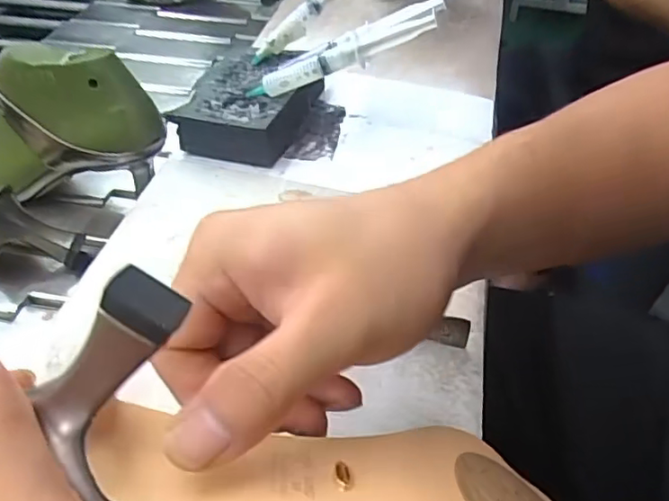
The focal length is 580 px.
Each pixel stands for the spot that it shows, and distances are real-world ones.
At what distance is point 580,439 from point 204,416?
1.415ft

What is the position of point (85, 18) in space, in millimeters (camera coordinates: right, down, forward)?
(-326, -305, 827)

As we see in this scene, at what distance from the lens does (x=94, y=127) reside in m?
0.450

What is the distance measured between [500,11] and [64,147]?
0.501 metres

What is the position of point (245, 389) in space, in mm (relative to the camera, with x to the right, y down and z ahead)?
(-25, 40, 168)

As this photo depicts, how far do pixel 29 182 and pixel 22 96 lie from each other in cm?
6.6

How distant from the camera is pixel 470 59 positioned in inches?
23.15

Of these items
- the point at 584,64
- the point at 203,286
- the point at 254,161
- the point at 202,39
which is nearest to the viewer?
the point at 203,286

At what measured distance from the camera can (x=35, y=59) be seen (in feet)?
1.457

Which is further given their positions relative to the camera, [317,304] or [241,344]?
[241,344]

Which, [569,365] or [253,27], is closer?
[569,365]

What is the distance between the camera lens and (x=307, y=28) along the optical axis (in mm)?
518

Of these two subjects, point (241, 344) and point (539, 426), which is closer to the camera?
point (241, 344)

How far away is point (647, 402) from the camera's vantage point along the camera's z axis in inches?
19.05

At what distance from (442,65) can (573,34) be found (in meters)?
0.671

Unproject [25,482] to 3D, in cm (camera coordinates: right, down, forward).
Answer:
(-7.2, 5.5, 14.0)

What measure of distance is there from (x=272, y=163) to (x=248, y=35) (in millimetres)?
393

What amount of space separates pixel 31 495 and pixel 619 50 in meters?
1.121

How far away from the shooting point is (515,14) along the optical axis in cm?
241.8

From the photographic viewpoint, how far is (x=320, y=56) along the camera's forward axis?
1.442 ft

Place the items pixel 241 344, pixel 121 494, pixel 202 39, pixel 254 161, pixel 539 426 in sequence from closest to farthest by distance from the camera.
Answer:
1. pixel 121 494
2. pixel 241 344
3. pixel 254 161
4. pixel 539 426
5. pixel 202 39

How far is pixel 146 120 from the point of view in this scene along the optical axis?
45.6 cm

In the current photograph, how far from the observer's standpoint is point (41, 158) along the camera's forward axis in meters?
0.473
